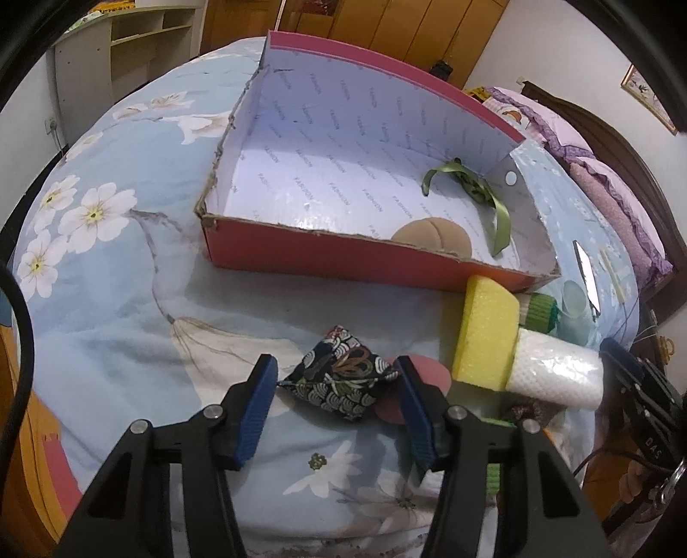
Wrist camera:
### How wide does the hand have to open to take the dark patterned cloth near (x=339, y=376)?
approx. 3.8 cm

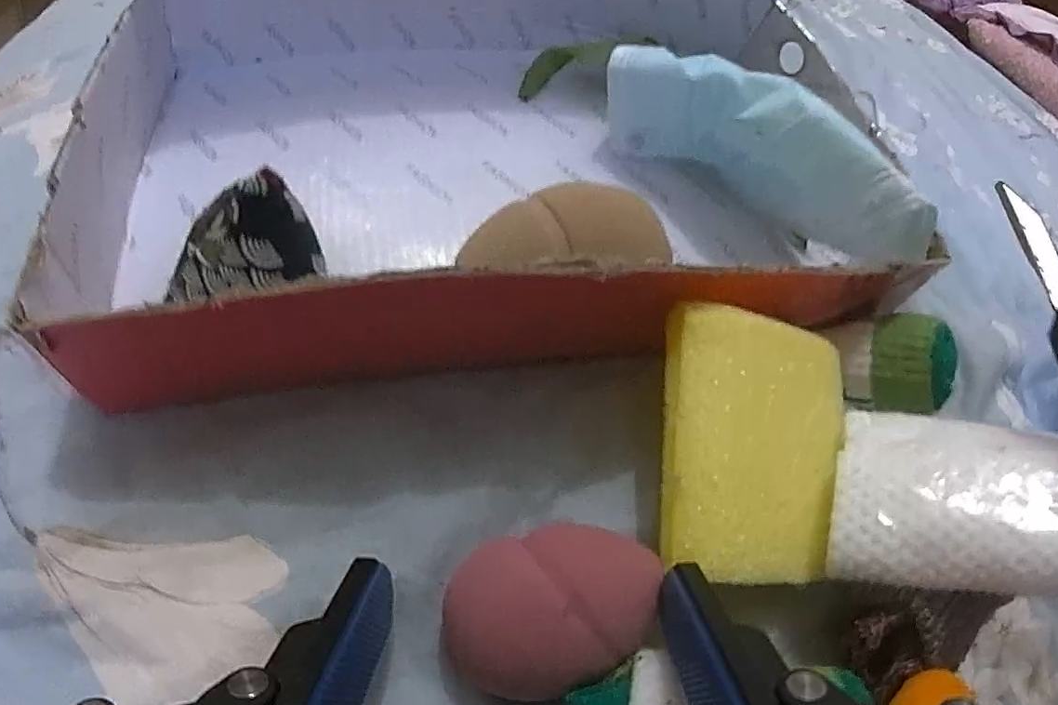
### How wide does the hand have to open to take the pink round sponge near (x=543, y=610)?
approx. 4.3 cm

